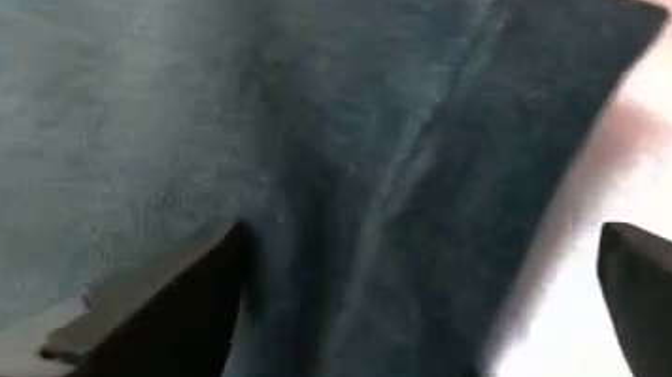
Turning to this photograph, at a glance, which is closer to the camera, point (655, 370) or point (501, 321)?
point (655, 370)

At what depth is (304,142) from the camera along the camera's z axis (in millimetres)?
128

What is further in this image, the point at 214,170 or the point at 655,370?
the point at 214,170

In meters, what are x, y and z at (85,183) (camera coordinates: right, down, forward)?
(-0.054, -0.001, 0.135)

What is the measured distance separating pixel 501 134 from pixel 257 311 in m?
0.059

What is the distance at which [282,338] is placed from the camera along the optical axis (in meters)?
0.118

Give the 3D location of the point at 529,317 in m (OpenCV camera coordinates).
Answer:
(0.038, 0.025, 0.121)

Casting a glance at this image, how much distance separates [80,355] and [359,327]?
6.3 cm

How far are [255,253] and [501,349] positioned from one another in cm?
5.2

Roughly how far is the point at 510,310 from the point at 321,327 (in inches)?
1.49

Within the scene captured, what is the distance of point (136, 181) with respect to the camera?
5.19 inches

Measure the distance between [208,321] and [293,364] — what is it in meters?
0.033

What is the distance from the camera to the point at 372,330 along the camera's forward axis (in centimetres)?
11.6

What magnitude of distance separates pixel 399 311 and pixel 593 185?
0.154 feet

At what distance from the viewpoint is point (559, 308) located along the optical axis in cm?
11.8

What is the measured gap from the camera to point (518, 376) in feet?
0.385

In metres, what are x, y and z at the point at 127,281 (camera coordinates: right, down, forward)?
(-0.027, 0.012, 0.080)

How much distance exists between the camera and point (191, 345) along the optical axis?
0.276ft

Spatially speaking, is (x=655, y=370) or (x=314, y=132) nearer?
(x=655, y=370)

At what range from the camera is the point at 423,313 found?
11.6cm

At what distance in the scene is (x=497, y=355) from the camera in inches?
4.76
